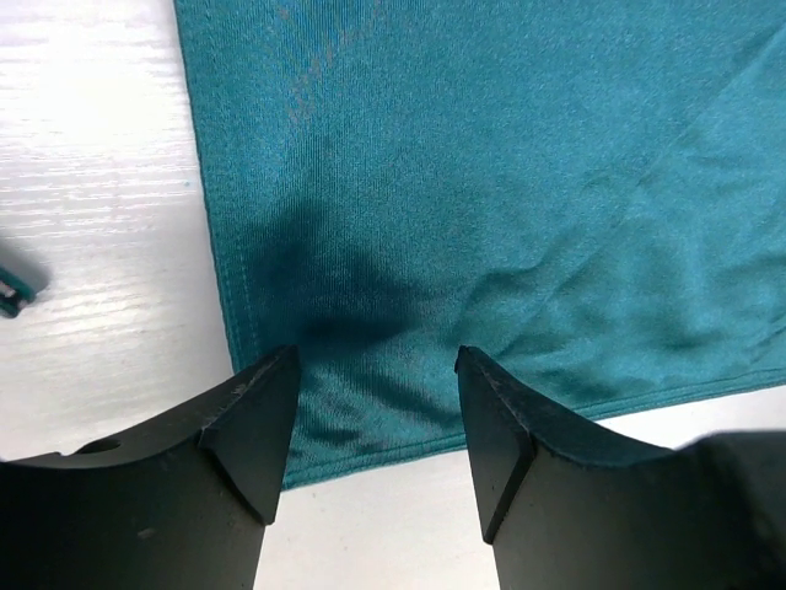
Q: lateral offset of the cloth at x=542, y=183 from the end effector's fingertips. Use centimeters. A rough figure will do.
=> 5 cm to the right
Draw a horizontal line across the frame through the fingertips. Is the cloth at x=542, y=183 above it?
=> yes
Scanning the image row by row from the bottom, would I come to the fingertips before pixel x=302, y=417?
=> no
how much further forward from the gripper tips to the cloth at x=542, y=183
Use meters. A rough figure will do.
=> 0.05 m
